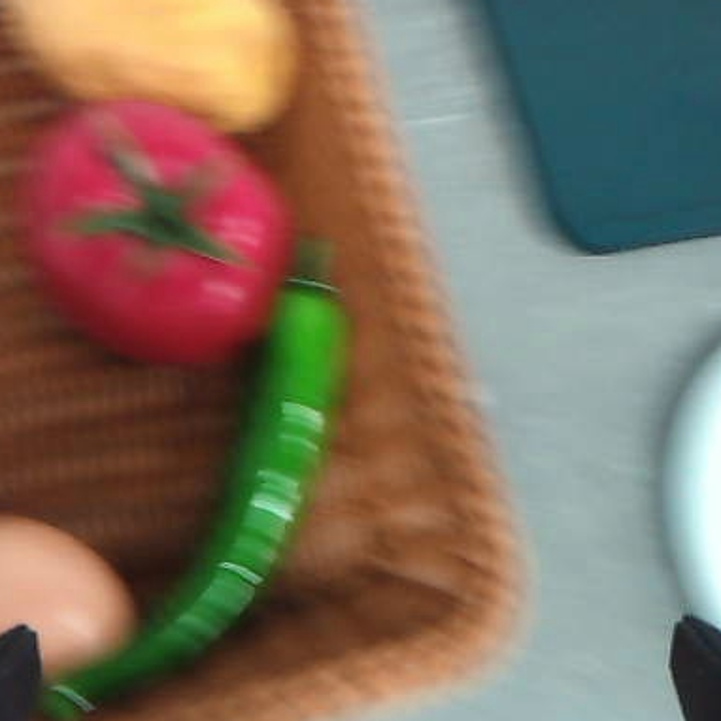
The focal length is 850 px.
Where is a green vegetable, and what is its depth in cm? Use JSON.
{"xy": [284, 442], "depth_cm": 28.8}
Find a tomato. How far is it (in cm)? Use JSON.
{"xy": [159, 231], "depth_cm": 26.0}
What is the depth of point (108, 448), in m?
0.315
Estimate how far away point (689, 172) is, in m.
0.382
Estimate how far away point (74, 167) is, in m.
0.262
